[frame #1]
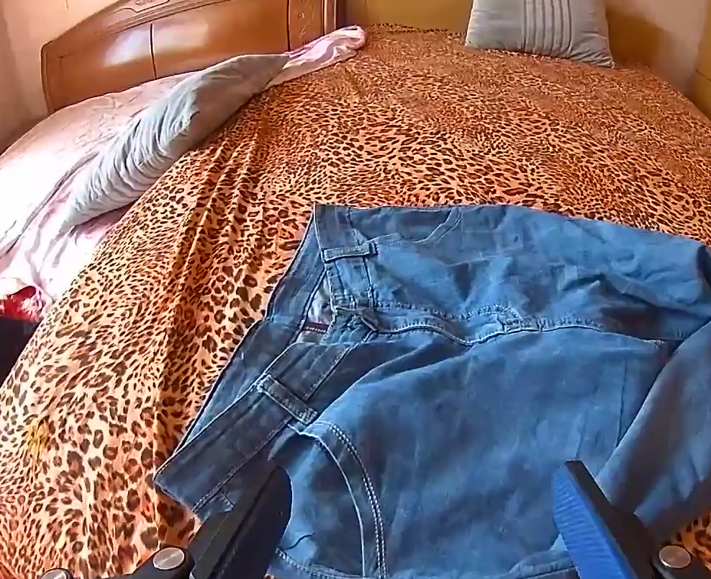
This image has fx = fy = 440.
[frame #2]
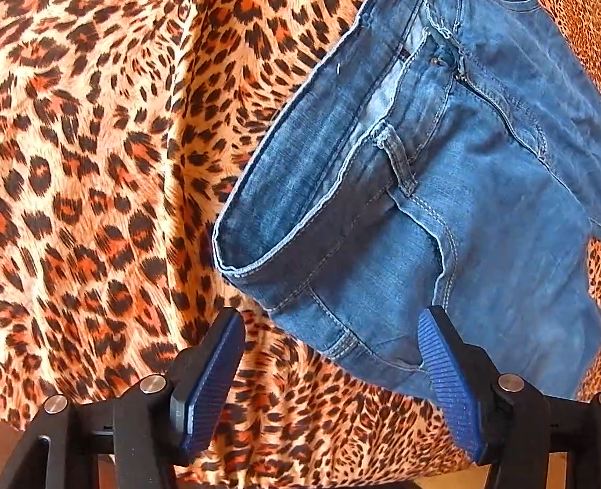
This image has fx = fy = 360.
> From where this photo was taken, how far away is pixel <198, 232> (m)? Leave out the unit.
0.19
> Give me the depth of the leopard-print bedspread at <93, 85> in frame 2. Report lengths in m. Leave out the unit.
0.16
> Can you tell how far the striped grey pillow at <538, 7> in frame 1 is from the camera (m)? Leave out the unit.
1.08
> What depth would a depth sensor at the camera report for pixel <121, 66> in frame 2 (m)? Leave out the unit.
0.16
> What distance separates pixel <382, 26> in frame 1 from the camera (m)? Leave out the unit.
1.38
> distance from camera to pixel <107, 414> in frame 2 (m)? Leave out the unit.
0.07
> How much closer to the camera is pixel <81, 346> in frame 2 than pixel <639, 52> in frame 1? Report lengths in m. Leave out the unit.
1.04
